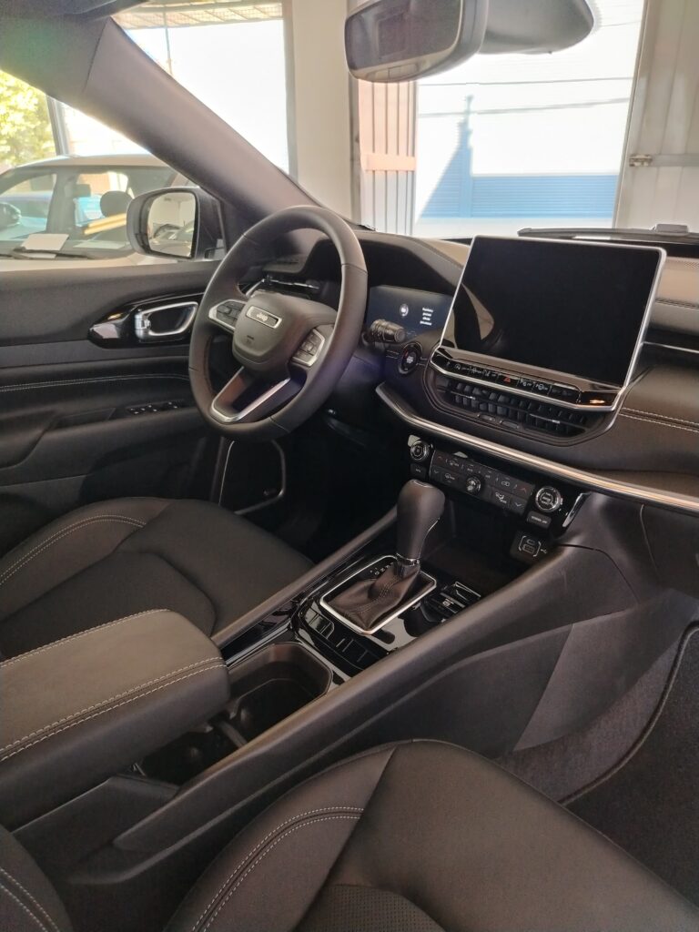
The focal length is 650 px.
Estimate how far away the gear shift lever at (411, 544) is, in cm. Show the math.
Opposite edges: (440, 489), (349, 623)
True size ≈ 18.8 cm
Size in pixels = sqrt((440 - 349)^2 + (623 - 489)^2) = 162 px
Depth = focal length * true size / size in pixels = 650 * 18.8 / 162 = 75.4 cm
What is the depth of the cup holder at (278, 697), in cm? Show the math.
Opposite edges: (225, 719), (319, 658)
True size ≈ 11.6 cm
Size in pixels = sqrt((319 - 225)^2 + (719 - 658)^2) = 112 px
Depth = focal length * true size / size in pixels = 650 * 11.6 / 112 = 67.3 cm
